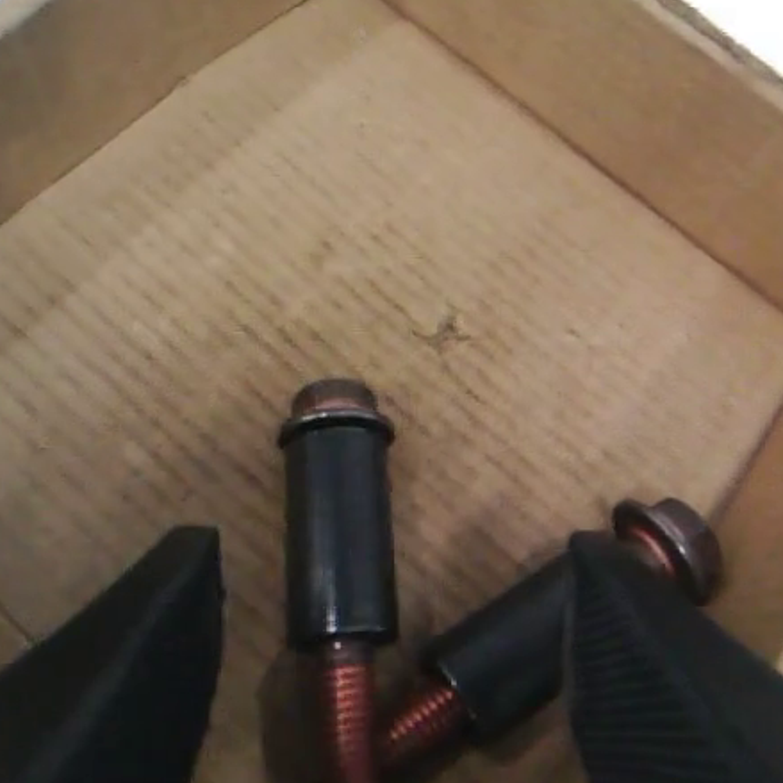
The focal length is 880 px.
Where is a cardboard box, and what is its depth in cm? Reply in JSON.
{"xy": [191, 182], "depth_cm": 17.7}
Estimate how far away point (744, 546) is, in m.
0.153
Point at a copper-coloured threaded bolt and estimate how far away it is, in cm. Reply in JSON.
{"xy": [434, 717], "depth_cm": 13.6}
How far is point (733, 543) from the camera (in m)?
0.157
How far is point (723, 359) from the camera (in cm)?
18.2
